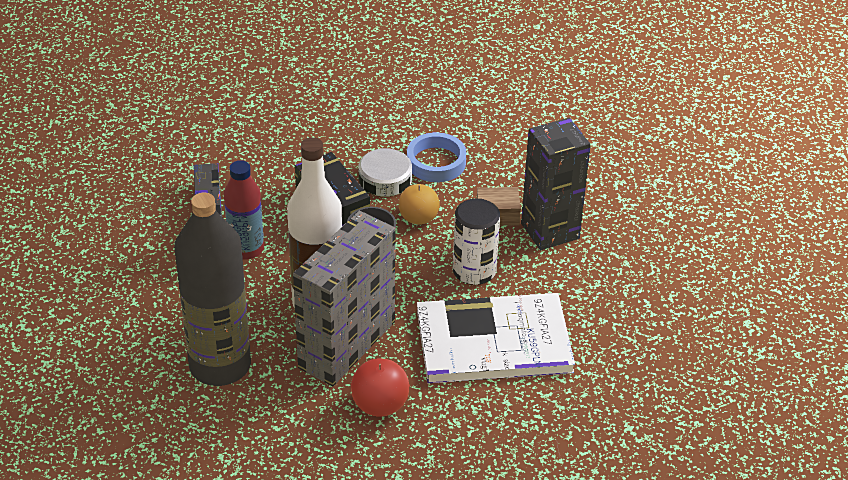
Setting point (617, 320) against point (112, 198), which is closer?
point (617, 320)

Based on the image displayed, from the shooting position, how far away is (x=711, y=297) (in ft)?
7.893

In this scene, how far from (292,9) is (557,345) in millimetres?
939

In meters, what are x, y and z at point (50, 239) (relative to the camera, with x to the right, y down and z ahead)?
(-0.572, -0.001, 2.471)

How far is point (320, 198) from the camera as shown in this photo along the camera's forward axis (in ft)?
7.285

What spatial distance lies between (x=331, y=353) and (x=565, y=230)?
456 millimetres

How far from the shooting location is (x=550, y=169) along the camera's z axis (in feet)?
7.744

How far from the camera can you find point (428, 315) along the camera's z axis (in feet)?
7.687

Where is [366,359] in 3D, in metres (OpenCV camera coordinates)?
(-0.082, 0.171, 2.303)

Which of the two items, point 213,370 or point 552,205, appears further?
point 552,205

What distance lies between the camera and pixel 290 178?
258.3 centimetres

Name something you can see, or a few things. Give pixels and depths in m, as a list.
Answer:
- can (385, 172): 2.545 m

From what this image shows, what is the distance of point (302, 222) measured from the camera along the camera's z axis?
87.90 inches

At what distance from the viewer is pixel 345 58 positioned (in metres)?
2.815

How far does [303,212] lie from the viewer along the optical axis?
7.309 feet

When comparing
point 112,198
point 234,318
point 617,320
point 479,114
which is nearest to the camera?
point 234,318

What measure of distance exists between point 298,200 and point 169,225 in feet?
1.150

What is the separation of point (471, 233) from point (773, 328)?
1.524 ft
